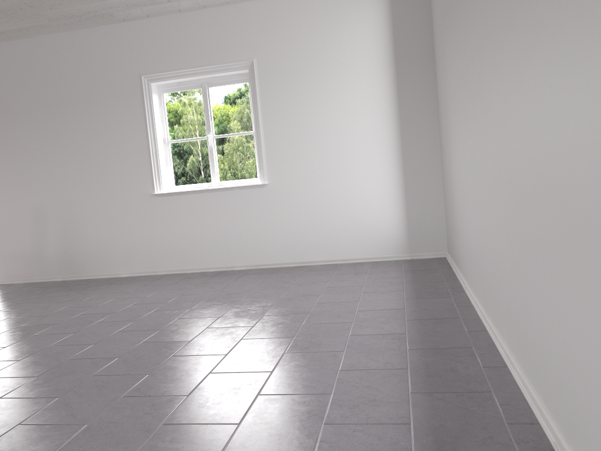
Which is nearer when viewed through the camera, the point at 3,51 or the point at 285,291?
the point at 285,291

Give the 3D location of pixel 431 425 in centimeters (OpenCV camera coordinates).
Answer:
(44, 67, 174)

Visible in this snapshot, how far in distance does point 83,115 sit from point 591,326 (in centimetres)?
544

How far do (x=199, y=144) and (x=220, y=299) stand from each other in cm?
213

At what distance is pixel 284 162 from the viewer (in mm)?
5187

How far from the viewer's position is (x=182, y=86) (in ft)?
18.0

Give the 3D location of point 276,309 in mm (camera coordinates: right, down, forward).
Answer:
(-166, 570, 3547)

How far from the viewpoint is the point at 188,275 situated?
534 centimetres

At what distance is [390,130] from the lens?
16.3ft

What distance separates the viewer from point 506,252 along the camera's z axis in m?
2.12

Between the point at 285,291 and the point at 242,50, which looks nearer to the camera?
the point at 285,291

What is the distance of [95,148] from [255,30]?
210 cm

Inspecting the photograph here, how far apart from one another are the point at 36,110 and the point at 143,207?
5.26 ft

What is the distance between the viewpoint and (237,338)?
9.65 feet

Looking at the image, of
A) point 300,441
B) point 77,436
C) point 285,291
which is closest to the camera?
point 300,441

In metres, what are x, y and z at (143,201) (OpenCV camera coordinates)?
(-1.66, -0.25, 5.51)

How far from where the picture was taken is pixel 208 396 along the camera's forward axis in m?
2.16

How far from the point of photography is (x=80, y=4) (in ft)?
17.0

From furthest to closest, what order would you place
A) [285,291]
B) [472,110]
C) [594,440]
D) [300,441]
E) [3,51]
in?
[3,51]
[285,291]
[472,110]
[300,441]
[594,440]

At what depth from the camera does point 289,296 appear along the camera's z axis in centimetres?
389

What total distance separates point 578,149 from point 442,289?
8.50 ft

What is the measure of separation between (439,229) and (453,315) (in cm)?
209

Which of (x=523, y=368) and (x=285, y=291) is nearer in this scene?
(x=523, y=368)
